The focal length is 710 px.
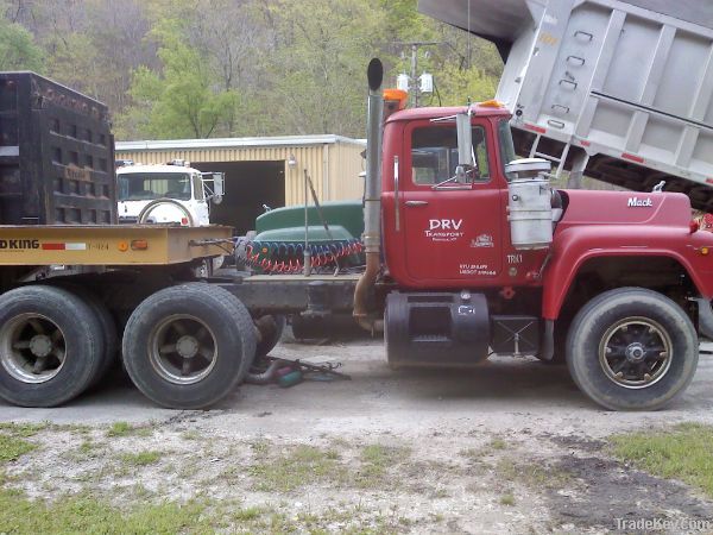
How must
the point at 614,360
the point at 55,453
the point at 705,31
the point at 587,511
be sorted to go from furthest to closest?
the point at 705,31 > the point at 614,360 > the point at 55,453 > the point at 587,511

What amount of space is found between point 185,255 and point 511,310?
2.90 metres

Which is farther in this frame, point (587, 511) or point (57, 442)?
point (57, 442)

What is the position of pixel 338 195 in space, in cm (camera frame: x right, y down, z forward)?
(-44, -173, 1703)

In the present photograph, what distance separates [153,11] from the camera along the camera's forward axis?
41.2m

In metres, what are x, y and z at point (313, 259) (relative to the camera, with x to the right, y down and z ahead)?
(-0.41, -0.07, 6.71)

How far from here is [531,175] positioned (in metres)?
5.70

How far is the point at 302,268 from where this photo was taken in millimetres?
6770

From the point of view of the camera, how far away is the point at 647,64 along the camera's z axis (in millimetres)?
8164

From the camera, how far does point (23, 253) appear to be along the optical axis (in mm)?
5832

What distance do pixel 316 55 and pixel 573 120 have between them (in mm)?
24010

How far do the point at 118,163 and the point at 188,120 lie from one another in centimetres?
1618

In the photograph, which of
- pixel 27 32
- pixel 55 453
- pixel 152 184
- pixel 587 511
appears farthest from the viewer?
pixel 27 32

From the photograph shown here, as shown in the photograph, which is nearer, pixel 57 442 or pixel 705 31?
pixel 57 442

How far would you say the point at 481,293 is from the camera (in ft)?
20.0

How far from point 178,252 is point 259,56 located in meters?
29.9

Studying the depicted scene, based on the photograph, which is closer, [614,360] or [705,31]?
[614,360]

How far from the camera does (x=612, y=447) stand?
483 cm

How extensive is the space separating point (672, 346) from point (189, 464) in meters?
3.85

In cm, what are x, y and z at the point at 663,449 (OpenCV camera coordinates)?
(202, 120, 465)

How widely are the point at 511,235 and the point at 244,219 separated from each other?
70.2 ft

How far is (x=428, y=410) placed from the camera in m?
5.88

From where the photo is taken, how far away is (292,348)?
8.59 metres
